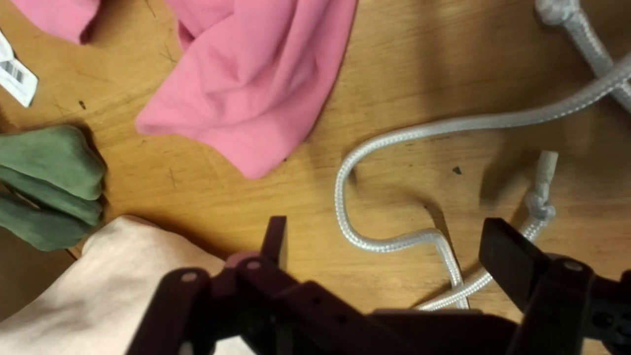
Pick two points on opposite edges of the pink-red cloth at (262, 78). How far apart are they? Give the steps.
Real size: about 6.7 cm
Endpoints: (182, 58), (327, 95)
Apparent size = sqrt((327 - 182)^2 + (95 - 58)^2) = 150 px
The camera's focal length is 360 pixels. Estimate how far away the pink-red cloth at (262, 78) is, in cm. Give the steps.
Depth = focal length * real size / apparent size = 360 * 6.7 / 150 = 16.1 cm
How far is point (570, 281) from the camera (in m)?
0.105
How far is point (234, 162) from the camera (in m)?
0.209
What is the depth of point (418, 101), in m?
0.164
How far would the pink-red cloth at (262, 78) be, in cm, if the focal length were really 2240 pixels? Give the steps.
Depth = focal length * real size / apparent size = 2240 * 6.7 / 150 = 100.1 cm
